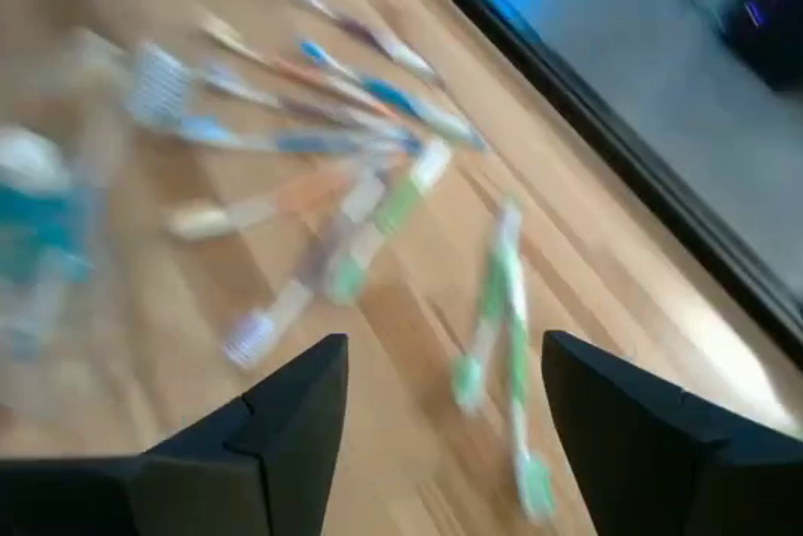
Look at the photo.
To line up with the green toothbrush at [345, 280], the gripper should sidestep left.
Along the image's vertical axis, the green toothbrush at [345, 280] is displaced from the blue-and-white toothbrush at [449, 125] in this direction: down.
